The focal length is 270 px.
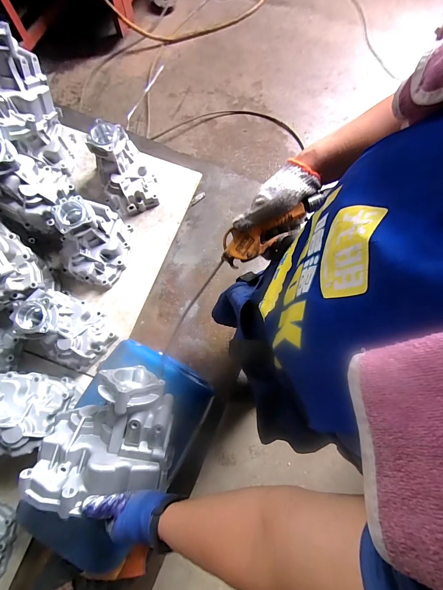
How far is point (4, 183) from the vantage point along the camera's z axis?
2.383 feet

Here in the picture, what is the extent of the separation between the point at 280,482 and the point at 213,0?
268.6cm

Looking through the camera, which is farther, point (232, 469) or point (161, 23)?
point (161, 23)

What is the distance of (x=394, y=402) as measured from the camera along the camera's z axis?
114mm

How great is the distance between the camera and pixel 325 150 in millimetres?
377

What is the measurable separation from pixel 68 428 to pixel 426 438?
0.544 meters

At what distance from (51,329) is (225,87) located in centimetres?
168.8

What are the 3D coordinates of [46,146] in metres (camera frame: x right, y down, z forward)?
(-0.567, -0.472, 0.945)

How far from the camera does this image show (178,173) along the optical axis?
1020 millimetres

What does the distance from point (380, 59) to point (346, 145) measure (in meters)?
2.114

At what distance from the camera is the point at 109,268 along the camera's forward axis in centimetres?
88.1

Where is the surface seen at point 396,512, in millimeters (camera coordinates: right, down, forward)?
(71, 89, 101)

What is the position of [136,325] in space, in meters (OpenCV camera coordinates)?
(-0.275, 0.106, 0.886)

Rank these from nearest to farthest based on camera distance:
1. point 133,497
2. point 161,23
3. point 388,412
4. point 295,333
point 388,412 → point 295,333 → point 133,497 → point 161,23

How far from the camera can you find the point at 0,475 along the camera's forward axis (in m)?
0.829

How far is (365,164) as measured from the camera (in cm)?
23.7

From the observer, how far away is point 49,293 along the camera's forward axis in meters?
0.802

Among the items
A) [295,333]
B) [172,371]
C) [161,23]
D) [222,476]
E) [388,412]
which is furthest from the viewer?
[161,23]

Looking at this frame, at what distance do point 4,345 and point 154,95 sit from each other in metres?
1.498

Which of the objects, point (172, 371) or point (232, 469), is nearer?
point (172, 371)

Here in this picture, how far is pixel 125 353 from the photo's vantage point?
636mm

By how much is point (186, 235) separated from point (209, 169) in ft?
0.877

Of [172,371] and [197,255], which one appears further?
[197,255]
